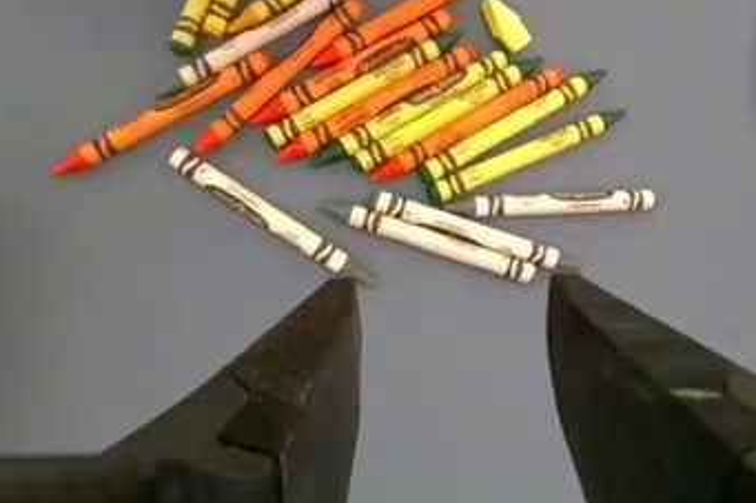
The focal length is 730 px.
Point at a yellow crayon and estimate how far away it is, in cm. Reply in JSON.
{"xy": [550, 145], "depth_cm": 29.7}
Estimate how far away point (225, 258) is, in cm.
27.8
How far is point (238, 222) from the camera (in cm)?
28.1
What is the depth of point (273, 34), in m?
0.28
